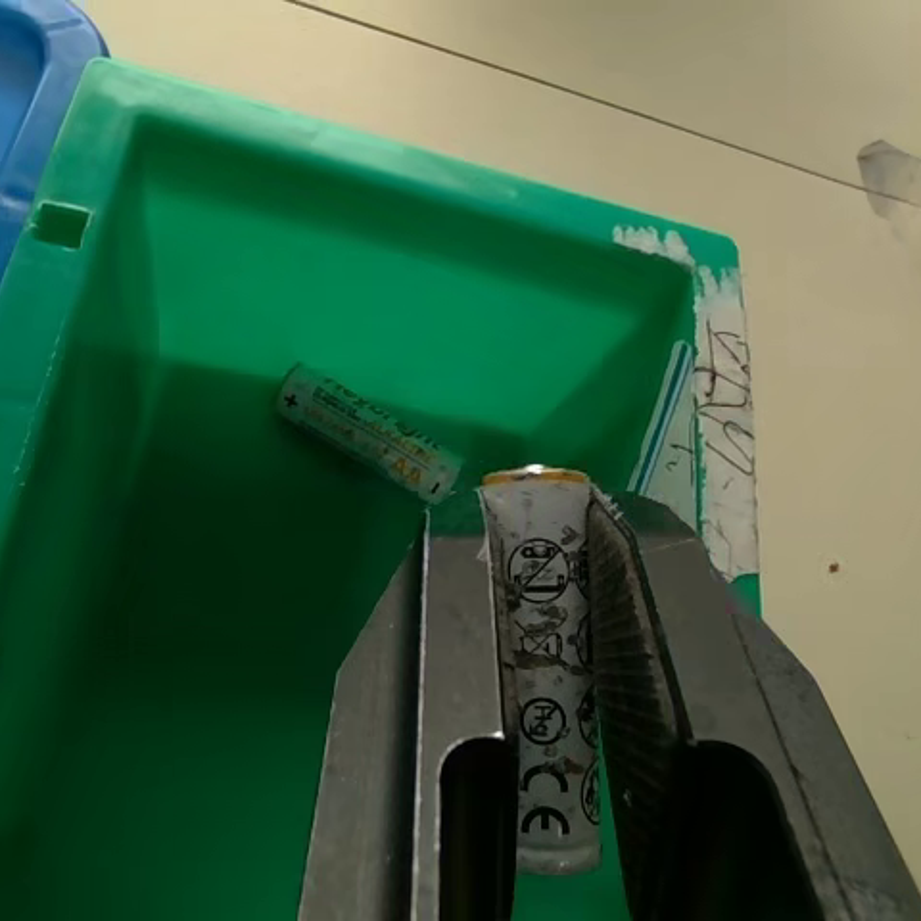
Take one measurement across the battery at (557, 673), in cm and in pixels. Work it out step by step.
Physical size ≈ 4.6 cm
Endpoints: (536, 468), (578, 870)
Size in the image = √((578 - 536)² + (870 - 468)²) = 404 px
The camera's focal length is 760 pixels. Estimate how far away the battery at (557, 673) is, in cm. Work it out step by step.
Depth = focal length · physical size / size in the image = 760 · 4.6 / 404 = 8.7 cm
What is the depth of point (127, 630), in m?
0.16
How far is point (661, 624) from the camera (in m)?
0.07
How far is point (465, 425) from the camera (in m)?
0.20
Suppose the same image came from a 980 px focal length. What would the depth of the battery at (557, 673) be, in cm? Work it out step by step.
Depth = focal length · physical size / size in the image = 980 · 4.6 / 404 = 11.2 cm
